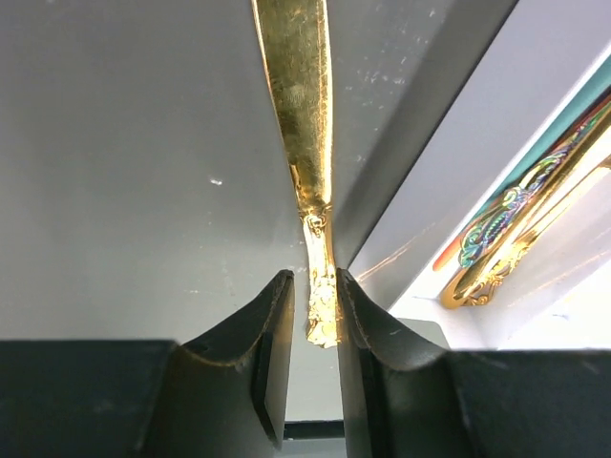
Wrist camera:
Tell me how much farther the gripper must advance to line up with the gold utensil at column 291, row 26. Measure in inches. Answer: 1.0 in
